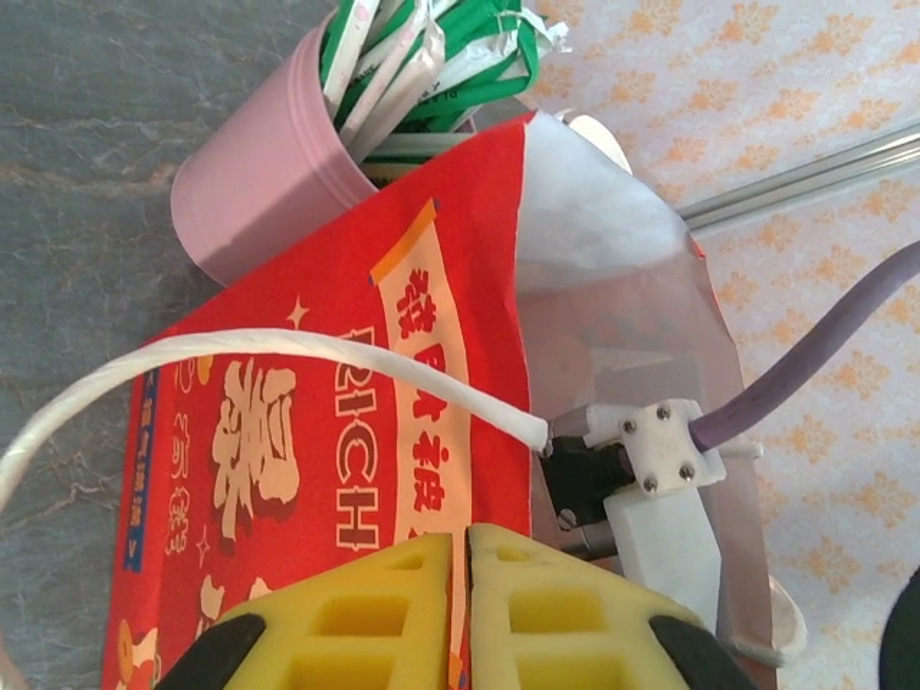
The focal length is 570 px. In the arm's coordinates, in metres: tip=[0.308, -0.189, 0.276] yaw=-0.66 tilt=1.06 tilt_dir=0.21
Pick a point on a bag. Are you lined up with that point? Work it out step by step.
Bag: at (276, 467)
Going straight down, the gripper lands at: (50, 528)
Offset right in the image ~ 0.023 m
Offset up in the image ~ 0.021 m
Image right, in the arm's axes = (cos(yaw), sin(yaw)) = (cos(-0.66), sin(-0.66)) = (0.790, -0.613)
Image up, in the arm's axes = (-sin(yaw), cos(yaw)) = (0.613, 0.790)
Move = offset right * image right + offset up * image up = 0.023 * (0.790, -0.613) + 0.021 * (0.613, 0.790) = (0.031, 0.002) m
Goal = tip + move = (0.308, -0.189) + (0.031, 0.002) = (0.339, -0.187) m
Distance to move = sqrt(0.031**2 + 0.002**2) = 0.031 m
Lined up (within 0.02 m)? 0.031 >= 0.02, so no
